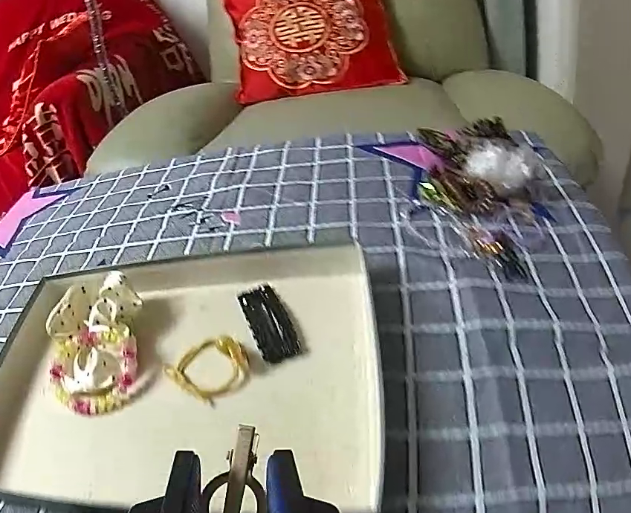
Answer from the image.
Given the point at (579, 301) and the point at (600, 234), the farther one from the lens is the point at (600, 234).
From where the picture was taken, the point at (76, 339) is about 12 inches away.
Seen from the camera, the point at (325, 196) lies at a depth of 19 inches.
